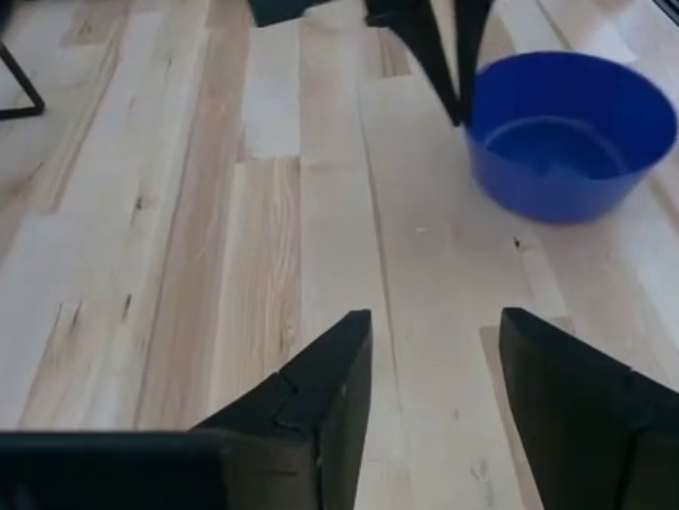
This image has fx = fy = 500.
[INFO] fingertip approach distance the blue bowl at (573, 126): 24.9 cm.
[INFO] the blue bowl left-right offset from the fingertips: Right 11.0 cm.
[INFO] Up/down (gripper camera) from the tool axis to the blue bowl: Up.
